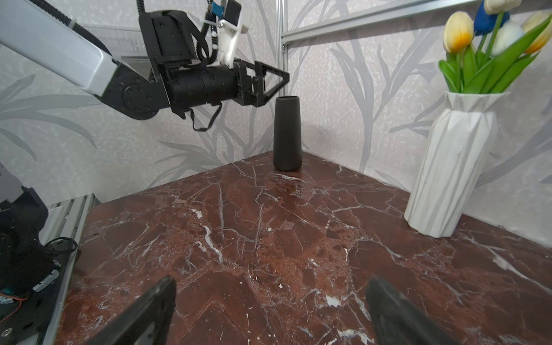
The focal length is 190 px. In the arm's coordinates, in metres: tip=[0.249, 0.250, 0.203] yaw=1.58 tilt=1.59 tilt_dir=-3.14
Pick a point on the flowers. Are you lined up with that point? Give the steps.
Flowers: pixel (489, 44)
Where the gripper would land if lowered vertically: below the picture
Offset right in the picture ≈ 0.308 m
Offset up in the picture ≈ 0.238 m
Picture right, in the arm's axes = (cos(yaw), sin(yaw)) = (cos(1.58), sin(1.58)) = (-0.009, 1.000)
Picture up, in the arm's axes = (-sin(yaw), cos(yaw)) = (-1.000, -0.009)
Move = offset right * picture right + offset up * picture up = 0.308 * (-0.009, 1.000) + 0.238 * (-1.000, -0.009) = (-0.241, 0.306) m
Target = tip + move = (0.249, 0.250) + (-0.241, 0.306) = (0.008, 0.556) m
Length of the move = sqrt((-0.241)^2 + 0.306^2) = 0.390 m
Lined up (within 0.02 m)? 0.390 >= 0.02, so no
